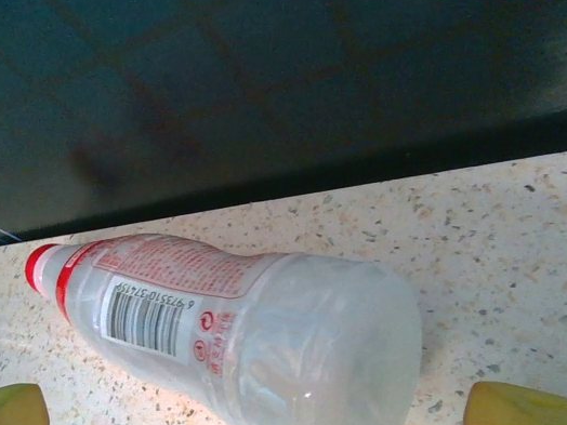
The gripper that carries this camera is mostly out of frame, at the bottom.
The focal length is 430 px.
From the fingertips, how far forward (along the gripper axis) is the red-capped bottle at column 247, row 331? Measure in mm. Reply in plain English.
The approach-axis offset between the TCP and the red-capped bottle at column 247, row 331 is 15 millimeters.

